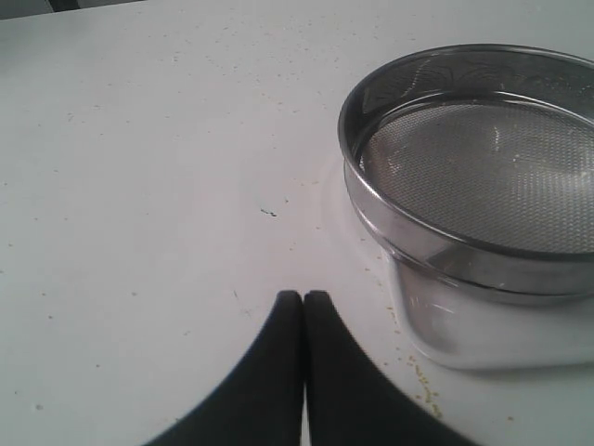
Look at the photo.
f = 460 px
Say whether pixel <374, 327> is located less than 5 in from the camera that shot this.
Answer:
no
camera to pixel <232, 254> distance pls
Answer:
It's roughly 302 mm from the lens.
